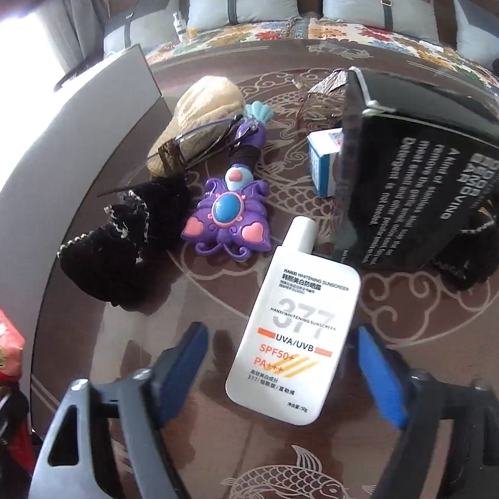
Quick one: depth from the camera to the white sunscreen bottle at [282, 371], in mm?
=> approx. 101 millimetres
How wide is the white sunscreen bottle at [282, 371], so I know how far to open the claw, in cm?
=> approx. 4.5 centimetres
